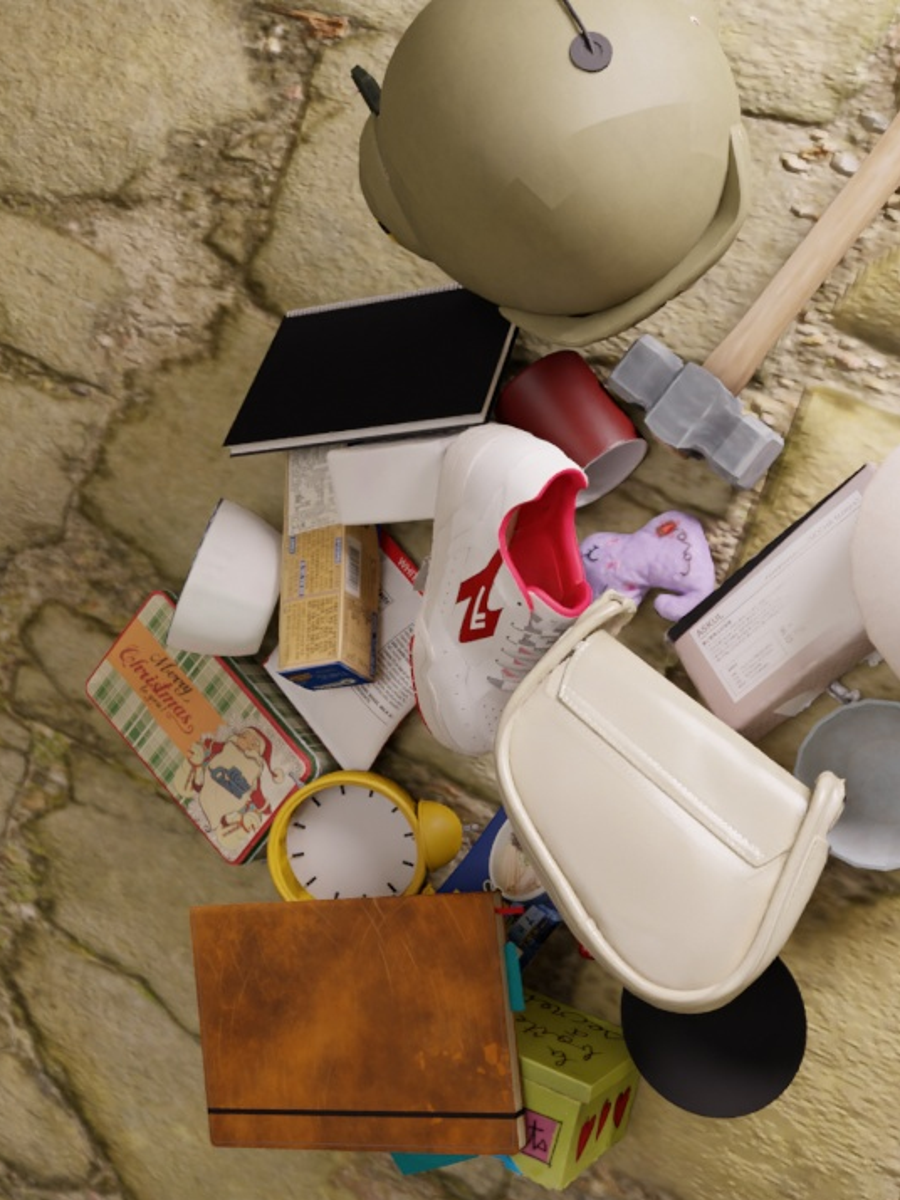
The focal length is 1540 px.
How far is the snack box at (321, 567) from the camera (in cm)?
111.4
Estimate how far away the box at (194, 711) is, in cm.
118.7
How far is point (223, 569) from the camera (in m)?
1.101
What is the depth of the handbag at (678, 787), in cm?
96.7
